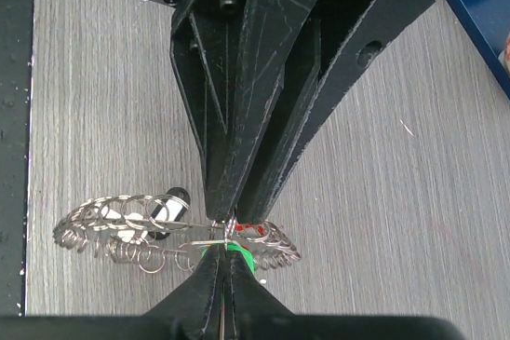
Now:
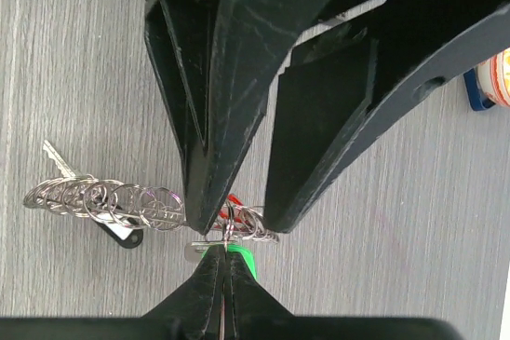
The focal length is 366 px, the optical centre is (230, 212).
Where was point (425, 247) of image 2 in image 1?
[502, 255]
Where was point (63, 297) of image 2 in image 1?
hidden
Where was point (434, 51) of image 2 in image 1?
moved
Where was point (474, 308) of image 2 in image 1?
out of view
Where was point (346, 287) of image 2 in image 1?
[418, 307]
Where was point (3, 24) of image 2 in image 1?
[60, 106]
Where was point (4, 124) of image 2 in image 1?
[65, 184]
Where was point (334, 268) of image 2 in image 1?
[399, 288]
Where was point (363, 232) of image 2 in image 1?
[423, 246]
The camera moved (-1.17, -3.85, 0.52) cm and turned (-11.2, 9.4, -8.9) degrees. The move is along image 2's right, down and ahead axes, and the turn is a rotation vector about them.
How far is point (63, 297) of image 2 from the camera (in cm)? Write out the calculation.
Same point in image 1: hidden, so can't triangulate
Depth ≈ 27.1 cm
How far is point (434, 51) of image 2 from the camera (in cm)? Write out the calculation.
Same point in image 1: it moved, so can't triangulate
Depth ≈ 8.6 cm
